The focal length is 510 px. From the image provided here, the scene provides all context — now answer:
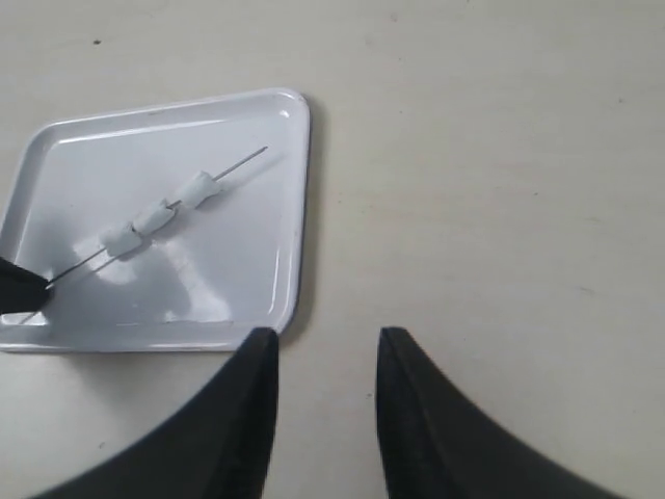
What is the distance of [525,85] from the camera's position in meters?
0.346

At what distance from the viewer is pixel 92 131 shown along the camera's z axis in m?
0.451

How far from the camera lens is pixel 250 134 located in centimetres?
39.8

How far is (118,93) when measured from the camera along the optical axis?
0.467 metres

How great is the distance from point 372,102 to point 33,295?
283 mm

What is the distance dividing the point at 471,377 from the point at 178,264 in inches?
8.46

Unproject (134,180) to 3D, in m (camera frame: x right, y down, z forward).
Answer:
(-0.159, -0.038, 0.416)

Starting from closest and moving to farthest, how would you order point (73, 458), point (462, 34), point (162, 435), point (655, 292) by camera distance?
1. point (162, 435)
2. point (655, 292)
3. point (73, 458)
4. point (462, 34)

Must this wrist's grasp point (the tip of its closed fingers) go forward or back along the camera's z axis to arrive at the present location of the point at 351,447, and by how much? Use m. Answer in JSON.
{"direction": "forward", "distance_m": 0.171}

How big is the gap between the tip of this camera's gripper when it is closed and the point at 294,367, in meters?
0.209

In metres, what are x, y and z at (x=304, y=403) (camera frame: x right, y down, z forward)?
(-0.016, 0.106, 0.310)

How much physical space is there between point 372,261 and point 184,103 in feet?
0.701

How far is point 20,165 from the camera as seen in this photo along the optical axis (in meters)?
0.459

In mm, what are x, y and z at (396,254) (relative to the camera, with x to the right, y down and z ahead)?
(42, 17, 328)

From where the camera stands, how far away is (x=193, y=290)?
360mm

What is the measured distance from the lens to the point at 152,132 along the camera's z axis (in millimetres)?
430

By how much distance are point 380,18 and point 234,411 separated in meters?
0.384

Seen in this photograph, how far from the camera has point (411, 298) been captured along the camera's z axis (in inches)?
12.38

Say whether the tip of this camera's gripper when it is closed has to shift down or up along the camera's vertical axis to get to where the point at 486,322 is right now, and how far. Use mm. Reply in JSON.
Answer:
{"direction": "down", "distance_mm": 23}

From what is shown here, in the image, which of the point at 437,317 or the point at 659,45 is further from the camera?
the point at 659,45

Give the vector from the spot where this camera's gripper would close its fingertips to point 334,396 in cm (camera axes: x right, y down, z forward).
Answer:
(0.2, 6.9, 18.6)

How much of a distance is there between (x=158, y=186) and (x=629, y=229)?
1.072 ft

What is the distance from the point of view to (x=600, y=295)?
0.283m

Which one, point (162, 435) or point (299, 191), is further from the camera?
point (299, 191)

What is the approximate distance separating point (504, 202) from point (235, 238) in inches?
7.25

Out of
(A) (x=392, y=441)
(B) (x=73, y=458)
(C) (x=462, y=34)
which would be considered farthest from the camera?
(C) (x=462, y=34)

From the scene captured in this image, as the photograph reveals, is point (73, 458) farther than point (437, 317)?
Yes
